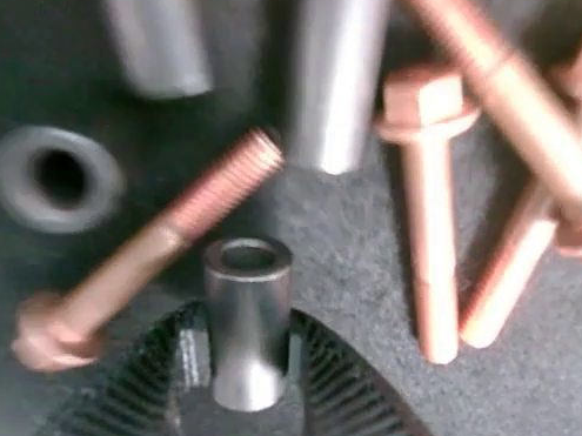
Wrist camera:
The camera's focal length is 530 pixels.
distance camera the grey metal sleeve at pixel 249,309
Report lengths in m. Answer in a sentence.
Looking through the camera, the grey metal sleeve at pixel 249,309 is about 0.112m away.
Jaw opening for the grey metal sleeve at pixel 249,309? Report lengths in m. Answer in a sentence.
The real-world width of the grey metal sleeve at pixel 249,309 is close to 0.018m.
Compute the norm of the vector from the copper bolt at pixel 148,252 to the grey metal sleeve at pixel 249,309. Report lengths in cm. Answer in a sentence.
distance from the copper bolt at pixel 148,252 to the grey metal sleeve at pixel 249,309 is roughly 3.0cm
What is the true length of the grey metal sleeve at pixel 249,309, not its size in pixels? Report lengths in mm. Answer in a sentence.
In the real world, the longest dimension of the grey metal sleeve at pixel 249,309 is about 40mm.
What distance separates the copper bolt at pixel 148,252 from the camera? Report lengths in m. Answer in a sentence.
From where the picture was taken, the copper bolt at pixel 148,252 is about 0.126m away.
